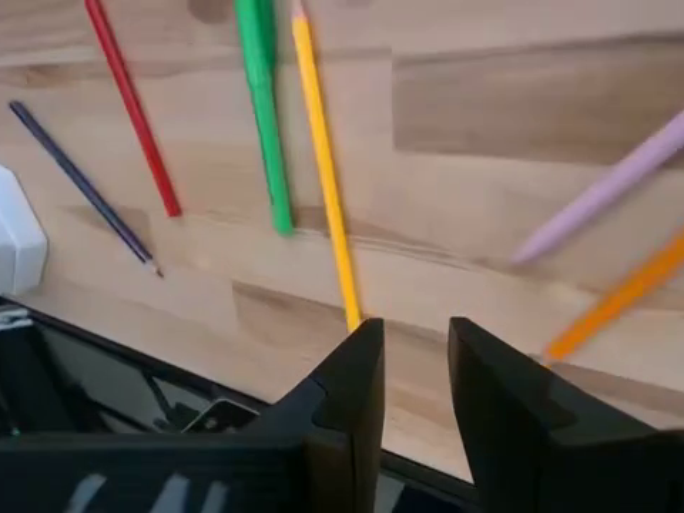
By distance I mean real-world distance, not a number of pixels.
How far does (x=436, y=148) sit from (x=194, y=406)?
0.889 feet

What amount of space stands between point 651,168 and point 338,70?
0.133 m

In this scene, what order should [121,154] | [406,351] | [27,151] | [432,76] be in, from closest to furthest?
[432,76]
[406,351]
[121,154]
[27,151]

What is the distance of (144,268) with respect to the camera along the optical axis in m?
0.351

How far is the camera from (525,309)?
0.200 m

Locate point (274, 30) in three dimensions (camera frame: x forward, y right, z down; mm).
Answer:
(219, -31, -105)

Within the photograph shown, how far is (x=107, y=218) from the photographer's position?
0.345 meters

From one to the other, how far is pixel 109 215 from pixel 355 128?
0.218 m

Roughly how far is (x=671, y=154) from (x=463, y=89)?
0.078 m

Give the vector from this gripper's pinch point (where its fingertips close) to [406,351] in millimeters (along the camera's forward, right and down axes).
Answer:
(137, 16, 31)

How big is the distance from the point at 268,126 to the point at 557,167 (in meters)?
0.136

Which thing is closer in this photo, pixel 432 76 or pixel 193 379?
pixel 432 76

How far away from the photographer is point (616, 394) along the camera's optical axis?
19.1cm

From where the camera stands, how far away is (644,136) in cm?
15.3

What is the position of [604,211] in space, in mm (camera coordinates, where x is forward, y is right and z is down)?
(169, 100, -17)

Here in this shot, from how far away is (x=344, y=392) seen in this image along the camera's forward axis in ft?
0.225

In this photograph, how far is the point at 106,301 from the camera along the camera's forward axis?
0.401 m

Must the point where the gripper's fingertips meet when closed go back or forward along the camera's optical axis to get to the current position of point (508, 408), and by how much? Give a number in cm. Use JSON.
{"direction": "back", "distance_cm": 3.9}

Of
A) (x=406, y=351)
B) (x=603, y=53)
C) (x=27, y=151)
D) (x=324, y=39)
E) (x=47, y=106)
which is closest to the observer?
(x=603, y=53)

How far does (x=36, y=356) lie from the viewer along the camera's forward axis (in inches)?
21.07

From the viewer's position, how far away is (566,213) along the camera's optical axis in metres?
0.176

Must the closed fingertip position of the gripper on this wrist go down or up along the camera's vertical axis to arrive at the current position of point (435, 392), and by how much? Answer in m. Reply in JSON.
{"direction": "down", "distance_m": 0.054}

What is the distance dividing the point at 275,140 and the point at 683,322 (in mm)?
196

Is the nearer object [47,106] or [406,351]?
[406,351]

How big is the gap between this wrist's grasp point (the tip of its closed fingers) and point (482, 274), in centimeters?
10.8

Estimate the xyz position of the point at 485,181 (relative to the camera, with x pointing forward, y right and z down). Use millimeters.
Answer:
(190, 60, -31)

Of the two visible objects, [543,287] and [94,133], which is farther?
[94,133]
